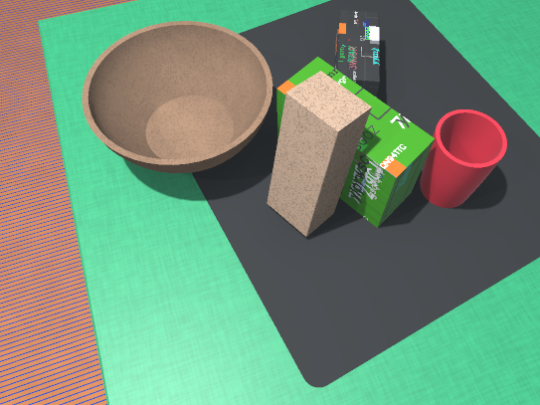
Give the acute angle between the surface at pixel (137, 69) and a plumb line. approximately 29°
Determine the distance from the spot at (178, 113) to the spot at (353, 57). approximately 17.2 cm
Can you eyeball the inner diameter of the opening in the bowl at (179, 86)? approximately 14.5 cm
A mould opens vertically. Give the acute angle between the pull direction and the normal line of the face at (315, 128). approximately 79°
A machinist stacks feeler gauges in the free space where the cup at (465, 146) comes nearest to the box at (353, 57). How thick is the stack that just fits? approximately 7.6 cm
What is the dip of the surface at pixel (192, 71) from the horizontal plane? approximately 54°
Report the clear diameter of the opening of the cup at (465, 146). approximately 4.9 cm
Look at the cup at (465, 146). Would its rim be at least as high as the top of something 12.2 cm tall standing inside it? no
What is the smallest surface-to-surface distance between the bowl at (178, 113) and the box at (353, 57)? approximately 6.3 cm
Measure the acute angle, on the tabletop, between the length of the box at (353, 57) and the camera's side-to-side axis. approximately 85°
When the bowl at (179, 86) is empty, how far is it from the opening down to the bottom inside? approximately 5.7 cm
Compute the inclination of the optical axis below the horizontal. approximately 61°
